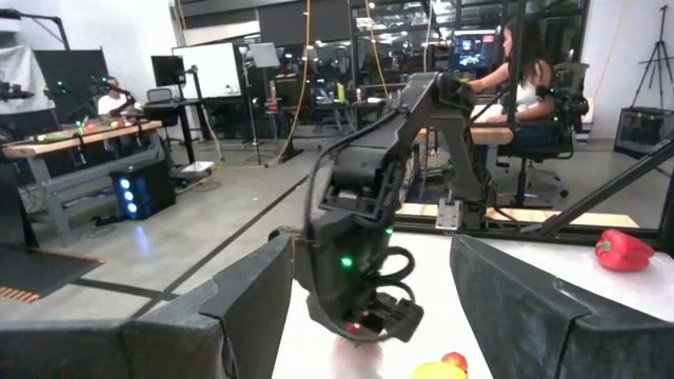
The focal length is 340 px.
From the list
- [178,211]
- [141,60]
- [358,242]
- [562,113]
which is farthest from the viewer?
[141,60]

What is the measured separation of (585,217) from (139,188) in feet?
11.213

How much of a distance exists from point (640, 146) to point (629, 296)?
434.7 centimetres

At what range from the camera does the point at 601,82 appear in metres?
4.279

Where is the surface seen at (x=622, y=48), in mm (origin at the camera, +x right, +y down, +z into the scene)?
(3464, -1764, 4134)

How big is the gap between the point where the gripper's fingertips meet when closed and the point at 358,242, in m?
0.266

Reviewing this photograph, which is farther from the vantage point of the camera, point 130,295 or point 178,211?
point 178,211

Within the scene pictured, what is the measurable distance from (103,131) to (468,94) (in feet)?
11.308

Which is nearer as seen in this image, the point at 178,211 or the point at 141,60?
the point at 178,211

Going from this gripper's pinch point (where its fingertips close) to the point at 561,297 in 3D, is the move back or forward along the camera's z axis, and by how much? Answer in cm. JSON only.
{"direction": "back", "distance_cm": 4.4}

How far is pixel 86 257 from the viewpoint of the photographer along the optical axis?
2629mm

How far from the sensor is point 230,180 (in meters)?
4.137

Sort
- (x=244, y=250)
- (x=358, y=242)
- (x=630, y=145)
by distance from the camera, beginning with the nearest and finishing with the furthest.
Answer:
(x=358, y=242), (x=244, y=250), (x=630, y=145)

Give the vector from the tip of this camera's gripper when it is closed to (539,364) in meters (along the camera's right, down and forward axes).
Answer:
(0.029, 0.015, -0.044)

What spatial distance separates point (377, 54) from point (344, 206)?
4437 millimetres

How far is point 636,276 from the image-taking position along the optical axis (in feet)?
1.988

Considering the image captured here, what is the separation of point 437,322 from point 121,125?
142.10 inches

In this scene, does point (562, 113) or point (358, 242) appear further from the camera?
point (562, 113)

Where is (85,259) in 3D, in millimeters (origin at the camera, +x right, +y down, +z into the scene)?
(-1961, 515, 2594)

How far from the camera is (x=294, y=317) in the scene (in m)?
0.574

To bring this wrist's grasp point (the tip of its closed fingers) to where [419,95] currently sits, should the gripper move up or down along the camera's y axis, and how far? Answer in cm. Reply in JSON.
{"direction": "up", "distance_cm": 15.6}

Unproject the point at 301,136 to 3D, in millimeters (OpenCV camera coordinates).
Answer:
(-607, -880, 5332)

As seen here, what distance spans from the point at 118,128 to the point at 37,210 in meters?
0.981

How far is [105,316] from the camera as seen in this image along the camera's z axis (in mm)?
1944

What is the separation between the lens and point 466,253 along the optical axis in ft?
0.312

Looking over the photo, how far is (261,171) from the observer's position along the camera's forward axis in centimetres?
442.6

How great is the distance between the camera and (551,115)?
211.0 centimetres
